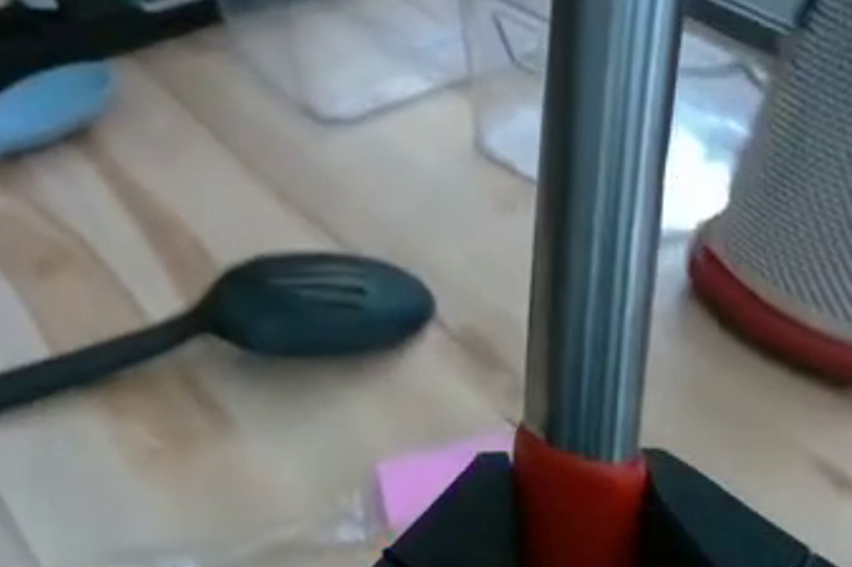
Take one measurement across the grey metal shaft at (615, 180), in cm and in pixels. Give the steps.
Real size ≈ 1.3 cm
Opposite edges: (541, 173), (661, 185)
Apparent size = √((661 - 541)² + (185 - 173)²) = 121 px
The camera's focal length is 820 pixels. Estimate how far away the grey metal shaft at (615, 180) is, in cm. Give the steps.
Distance from the camera = focal length · real size / apparent size = 820 · 1.3 / 121 = 8.8 cm
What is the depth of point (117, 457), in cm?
33.0
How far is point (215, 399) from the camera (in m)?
0.35
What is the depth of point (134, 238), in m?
0.42
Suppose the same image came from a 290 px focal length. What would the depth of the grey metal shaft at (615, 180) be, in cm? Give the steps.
Distance from the camera = focal length · real size / apparent size = 290 · 1.3 / 121 = 3.1 cm
